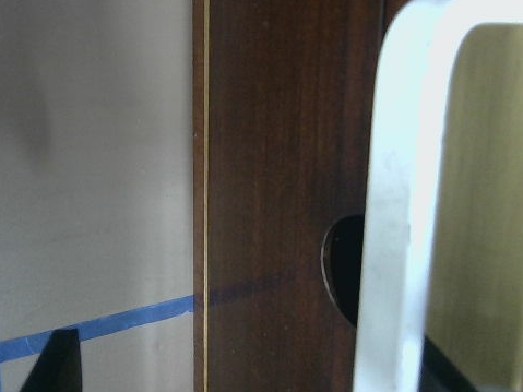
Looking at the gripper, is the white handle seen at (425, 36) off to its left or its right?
right
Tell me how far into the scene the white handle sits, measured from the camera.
0.098 metres
